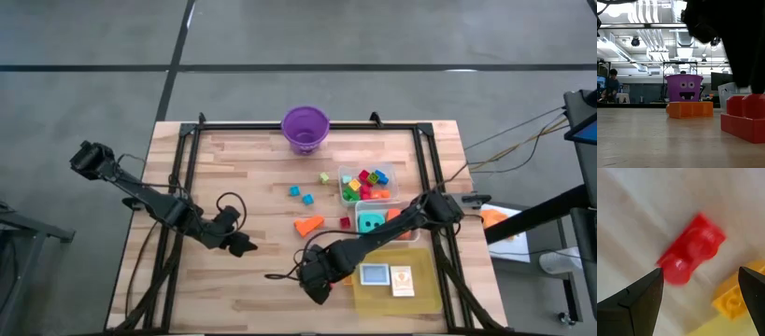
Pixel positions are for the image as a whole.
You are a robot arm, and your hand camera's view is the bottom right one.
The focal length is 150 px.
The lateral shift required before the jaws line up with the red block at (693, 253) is 0.3 in to the left.
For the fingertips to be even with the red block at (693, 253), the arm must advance 1.0 in.
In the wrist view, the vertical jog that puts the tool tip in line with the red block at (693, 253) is 0.3 in up.
